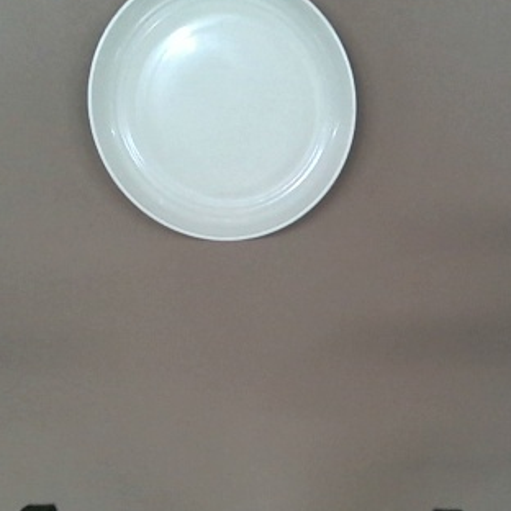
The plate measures 8 inches across.
